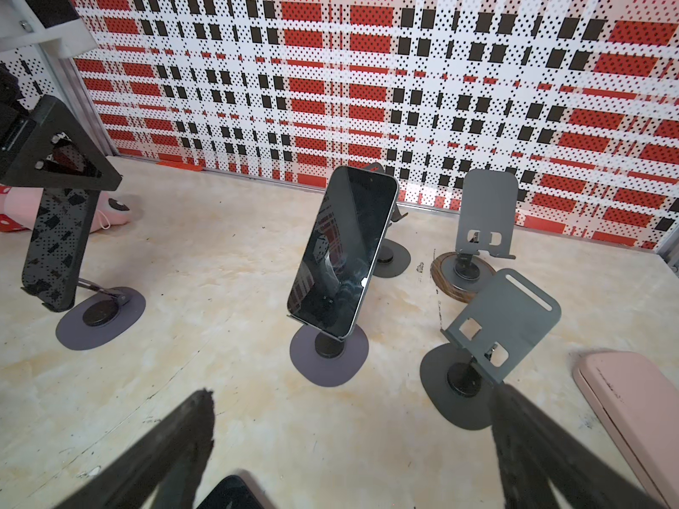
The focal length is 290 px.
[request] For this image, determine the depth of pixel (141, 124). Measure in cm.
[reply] Around 67 cm.
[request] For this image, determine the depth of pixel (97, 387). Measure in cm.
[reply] Around 29 cm.
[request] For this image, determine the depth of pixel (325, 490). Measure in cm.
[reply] Around 23 cm.
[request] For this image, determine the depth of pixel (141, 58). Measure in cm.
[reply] Around 58 cm.
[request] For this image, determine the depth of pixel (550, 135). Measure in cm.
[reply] Around 45 cm.
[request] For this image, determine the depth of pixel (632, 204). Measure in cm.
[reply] Around 46 cm.
